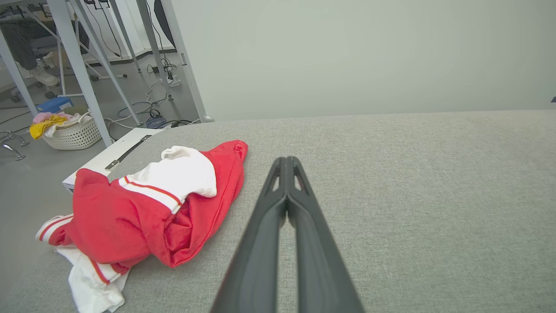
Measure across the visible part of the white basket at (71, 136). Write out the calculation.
True size: about 13.0 cm
Edges: (66, 126), (78, 149)
Size in pixels = sqrt((78 - 66)^2 + (149 - 126)^2) = 26 px
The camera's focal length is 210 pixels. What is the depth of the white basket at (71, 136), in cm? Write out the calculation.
Depth = focal length * true size / size in pixels = 210 * 13.0 / 26 = 105.0 cm
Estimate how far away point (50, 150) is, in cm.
115.2
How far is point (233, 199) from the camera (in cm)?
27.8
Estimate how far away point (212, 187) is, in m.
0.256
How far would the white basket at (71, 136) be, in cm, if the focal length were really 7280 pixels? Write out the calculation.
Depth = focal length * true size / size in pixels = 7280 * 13.0 / 26 = 3640.0 cm
